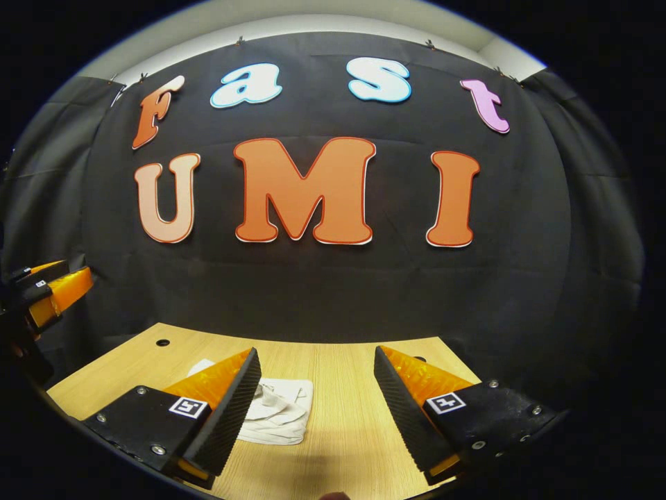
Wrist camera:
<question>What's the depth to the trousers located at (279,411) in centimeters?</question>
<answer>27.3 cm.</answer>
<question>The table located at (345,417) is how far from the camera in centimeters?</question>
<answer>33.5 cm.</answer>
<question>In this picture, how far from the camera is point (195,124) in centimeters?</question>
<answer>45.6 cm.</answer>
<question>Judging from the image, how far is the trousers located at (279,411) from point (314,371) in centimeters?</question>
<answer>24.8 cm.</answer>
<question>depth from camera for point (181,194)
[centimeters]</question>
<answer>51.3 cm.</answer>
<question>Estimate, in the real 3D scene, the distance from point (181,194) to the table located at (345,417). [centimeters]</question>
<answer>76.0 cm.</answer>
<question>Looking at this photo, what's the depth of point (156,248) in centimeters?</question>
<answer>55.9 cm.</answer>
